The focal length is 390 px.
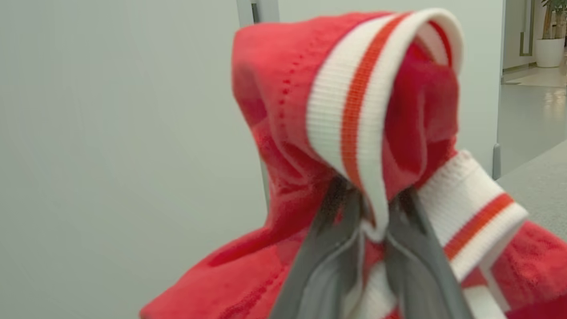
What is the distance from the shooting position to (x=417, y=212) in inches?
3.24

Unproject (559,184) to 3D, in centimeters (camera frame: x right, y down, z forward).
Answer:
(51.9, 4.9, 65.9)

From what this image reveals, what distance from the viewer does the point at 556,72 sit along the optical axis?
403.0 centimetres

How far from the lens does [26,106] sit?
570mm

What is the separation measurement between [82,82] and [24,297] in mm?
312

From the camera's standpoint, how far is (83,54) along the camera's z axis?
1.954ft

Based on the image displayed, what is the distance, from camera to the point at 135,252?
2.251 ft

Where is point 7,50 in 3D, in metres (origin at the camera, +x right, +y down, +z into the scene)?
(-0.342, -0.136, 0.546)

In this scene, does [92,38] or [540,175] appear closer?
[92,38]

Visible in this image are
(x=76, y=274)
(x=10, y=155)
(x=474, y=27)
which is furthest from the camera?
(x=474, y=27)

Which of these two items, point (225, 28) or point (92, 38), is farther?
point (225, 28)

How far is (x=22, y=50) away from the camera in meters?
0.555

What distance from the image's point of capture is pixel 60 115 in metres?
0.593

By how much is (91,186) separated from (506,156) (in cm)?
197.3

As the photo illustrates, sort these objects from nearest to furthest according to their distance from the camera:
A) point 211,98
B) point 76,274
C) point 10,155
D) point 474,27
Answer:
1. point 10,155
2. point 76,274
3. point 211,98
4. point 474,27

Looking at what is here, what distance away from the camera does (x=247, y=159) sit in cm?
77.3

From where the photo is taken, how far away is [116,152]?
2.109 ft

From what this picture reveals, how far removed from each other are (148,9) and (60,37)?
12.7cm

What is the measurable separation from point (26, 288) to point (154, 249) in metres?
0.176

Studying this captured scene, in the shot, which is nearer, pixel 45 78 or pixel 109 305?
pixel 45 78

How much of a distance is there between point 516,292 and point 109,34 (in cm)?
63.5

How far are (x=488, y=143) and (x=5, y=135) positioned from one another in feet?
4.372

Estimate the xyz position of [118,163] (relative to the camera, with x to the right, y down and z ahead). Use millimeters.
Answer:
(-245, 5, 648)
